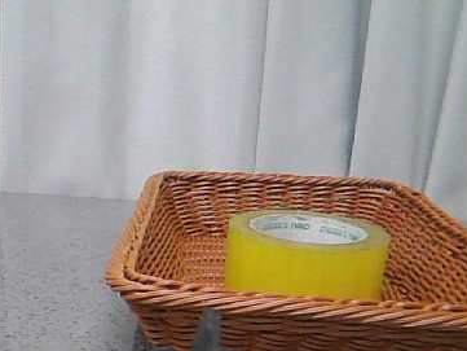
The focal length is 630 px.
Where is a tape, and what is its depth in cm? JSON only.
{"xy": [287, 253], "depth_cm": 39.8}
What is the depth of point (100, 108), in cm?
76.5
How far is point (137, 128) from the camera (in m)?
0.775
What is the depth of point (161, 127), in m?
0.773
